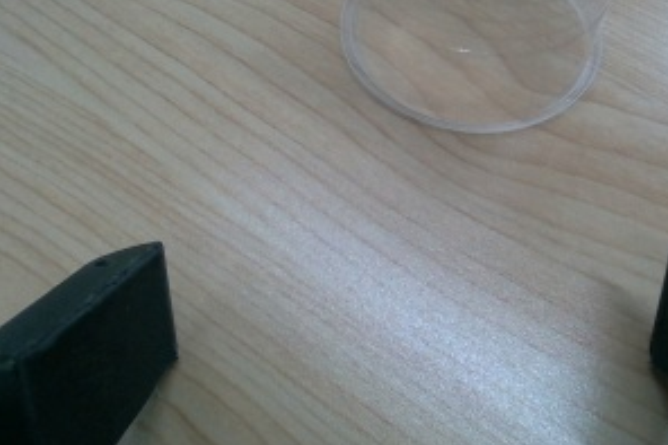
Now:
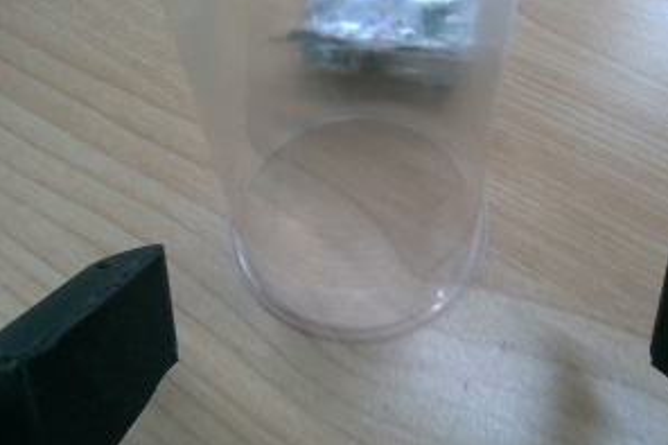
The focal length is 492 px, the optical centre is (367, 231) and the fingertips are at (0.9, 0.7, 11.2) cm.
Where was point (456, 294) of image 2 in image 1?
[568, 104]
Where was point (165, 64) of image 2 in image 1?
out of view
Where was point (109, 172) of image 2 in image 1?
out of view
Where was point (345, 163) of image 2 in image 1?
out of view
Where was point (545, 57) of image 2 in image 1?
out of view
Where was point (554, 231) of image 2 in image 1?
[666, 62]
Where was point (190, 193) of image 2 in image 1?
[299, 3]
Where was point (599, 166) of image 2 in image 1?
out of view
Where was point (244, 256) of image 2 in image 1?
[358, 56]
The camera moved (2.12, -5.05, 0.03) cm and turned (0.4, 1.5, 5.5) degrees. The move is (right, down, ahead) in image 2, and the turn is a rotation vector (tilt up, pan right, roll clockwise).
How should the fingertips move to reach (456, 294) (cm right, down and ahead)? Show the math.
Match in image 1: (568, 104)
Lens distortion: small
Without the rotation = (568, 104) rotated by (-0.4, -1.5, -5.5) degrees = (540, 91)
Disparity in y = 91 − 294 = -203 px
Pixels from centre = 91 − 231 = -140 px
Depth = (focal length × move down − pixels from centre × move ahead) / disparity = (492 × (-5.05) − (-140) × 0.03) / (-203) = (-2484.6 − (-4.2)) / (-203) = -2480.4 / (-203) = 12.2 cm
Right of the camera = (x − centre x) × depth / focal length = (456 − 367) × 12.2 / 492 = 2.2 cm
Down from the camera = (y − centre y) × depth / focal length = (294 − 231) × 12.2 / 492 = 1.6 cm
Offset = (right, down, depth) − fingertips = (2.2, 1.6, 12.2) − (0.9, 0.7, 11.2) = (1.3, 0.9, 1.0) cm
Would closing now pinch that exact spot? maybe
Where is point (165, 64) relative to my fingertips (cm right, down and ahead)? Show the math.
Match in image 1: out of view, so can't triangulate
Depth ≈ 16.1 cm
Right of the camera = (x − centre x) × depth / focal length = (165 − 367) × 16.1 / 492 = -6.6 cm
Down from the camera = (y − centre y) × depth / focal length = (64 − 231) × 16.1 / 492 = -5.5 cm
Offset = (right, down, depth) − fingertips = (-6.6, -5.5, 16.1) − (0.9, 0.7, 11.2) = (-7.5, -6.2, 4.9) cm
Would closing now pinch that exact spot? no
